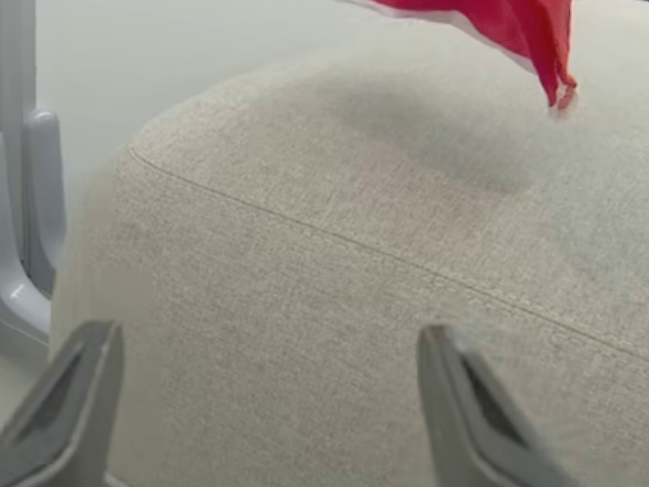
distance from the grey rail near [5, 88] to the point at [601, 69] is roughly 0.503 m
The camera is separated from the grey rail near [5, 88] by 0.645 m.
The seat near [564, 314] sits 0.340 m from the camera.
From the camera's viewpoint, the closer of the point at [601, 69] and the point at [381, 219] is the point at [381, 219].
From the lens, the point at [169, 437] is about 0.422 m away.
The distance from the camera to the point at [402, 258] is 0.363 m.
